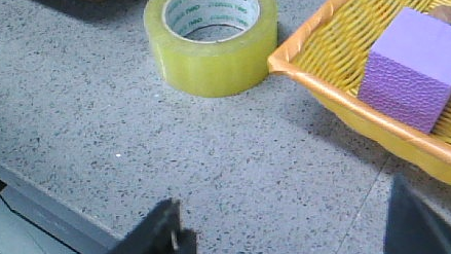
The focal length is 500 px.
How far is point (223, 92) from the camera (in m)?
0.42
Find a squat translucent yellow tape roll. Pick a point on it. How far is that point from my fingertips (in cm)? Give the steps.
Where the fingertips would meet: pixel (290, 232), depth ≈ 11.7 cm
Squat translucent yellow tape roll: pixel (211, 23), depth ≈ 48.2 cm
Forward = object depth − fingertip depth = 48.2 − 11.7 = 36.5 cm
Right of the fingertips ≈ -6.6 cm
Down from the fingertips ≈ -9.9 cm
Straight-line distance = √(forward² + right² + down²) = √(36.5² + (-6.6)² + (-9.9)²) = 38.4 cm
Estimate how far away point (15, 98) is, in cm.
42.3
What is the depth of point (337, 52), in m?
0.40
